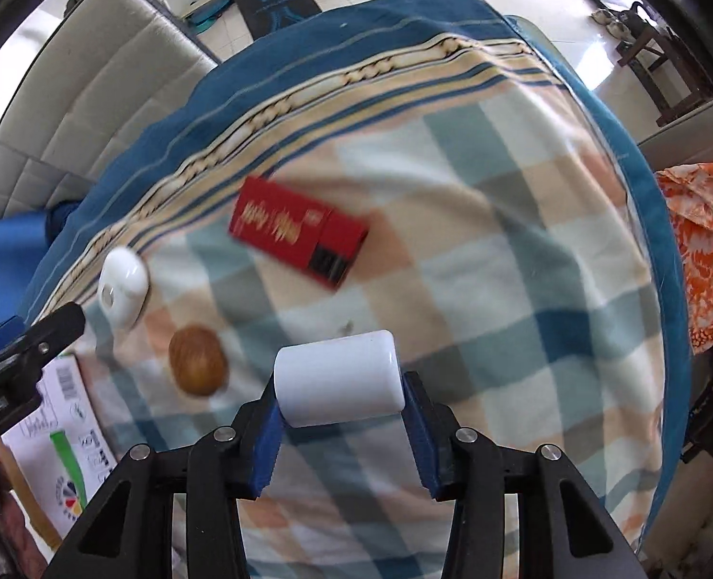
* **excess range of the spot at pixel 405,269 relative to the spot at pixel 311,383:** 3.2 cm.
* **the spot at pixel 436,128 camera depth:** 11.3 cm.
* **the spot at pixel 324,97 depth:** 11.8 cm.
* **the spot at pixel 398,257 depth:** 12.8 cm.
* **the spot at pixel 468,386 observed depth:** 12.8 cm.
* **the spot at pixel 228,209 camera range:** 14.1 cm.
